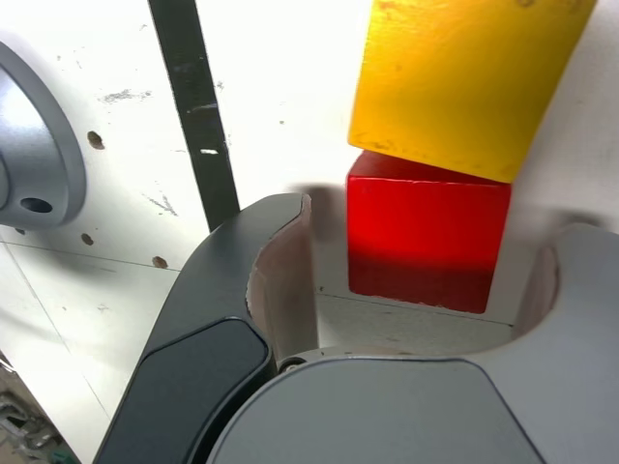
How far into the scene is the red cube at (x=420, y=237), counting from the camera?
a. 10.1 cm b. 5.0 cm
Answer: a
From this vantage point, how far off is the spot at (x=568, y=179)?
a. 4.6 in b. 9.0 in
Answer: a
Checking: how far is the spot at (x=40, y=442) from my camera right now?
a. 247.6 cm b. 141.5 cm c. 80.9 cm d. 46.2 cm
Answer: a
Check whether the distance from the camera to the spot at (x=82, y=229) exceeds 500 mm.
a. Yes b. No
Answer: b
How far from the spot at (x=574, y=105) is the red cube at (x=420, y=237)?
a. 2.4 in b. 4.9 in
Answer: a
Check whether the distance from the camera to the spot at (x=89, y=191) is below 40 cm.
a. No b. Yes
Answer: b
